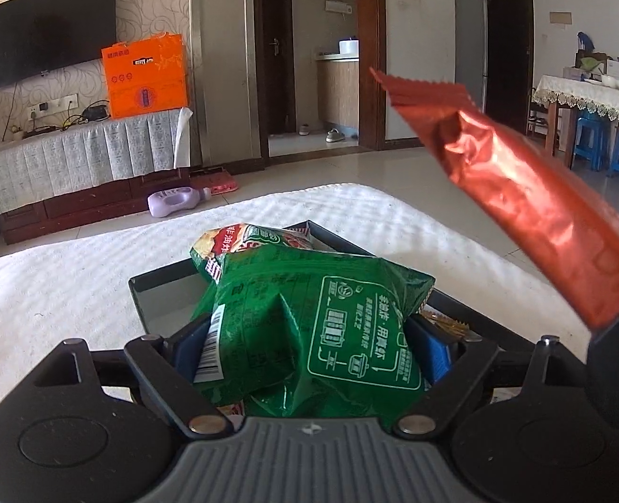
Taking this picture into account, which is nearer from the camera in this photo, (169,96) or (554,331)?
(554,331)

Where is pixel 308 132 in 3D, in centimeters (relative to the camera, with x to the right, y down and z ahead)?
(-1.7, -122.7, 352.3)

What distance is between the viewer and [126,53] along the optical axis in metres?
1.320

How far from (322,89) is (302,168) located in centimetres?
159.4

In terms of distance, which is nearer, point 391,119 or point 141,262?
point 141,262

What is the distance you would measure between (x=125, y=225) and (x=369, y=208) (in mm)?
1517

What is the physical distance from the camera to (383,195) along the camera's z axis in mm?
496

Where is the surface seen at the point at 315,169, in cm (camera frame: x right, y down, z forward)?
(3.8, -55.3, 235.3)

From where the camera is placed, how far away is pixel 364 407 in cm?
10.5

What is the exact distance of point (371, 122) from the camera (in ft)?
8.785

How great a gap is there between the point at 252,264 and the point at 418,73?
2.993 meters

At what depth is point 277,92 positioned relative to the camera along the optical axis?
3393mm

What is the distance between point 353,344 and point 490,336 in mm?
128

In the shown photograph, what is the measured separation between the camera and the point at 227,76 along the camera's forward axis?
6.452 feet

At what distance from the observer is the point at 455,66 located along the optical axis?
8.903 ft

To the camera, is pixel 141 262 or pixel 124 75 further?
pixel 124 75

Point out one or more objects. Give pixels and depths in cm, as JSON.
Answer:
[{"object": "black tray", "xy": [158, 290], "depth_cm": 26.2}, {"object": "green snack bag", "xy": [314, 327], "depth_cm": 11.1}, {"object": "white textured cloth", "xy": [30, 280], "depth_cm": 31.9}]

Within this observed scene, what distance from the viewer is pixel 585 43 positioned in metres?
2.443
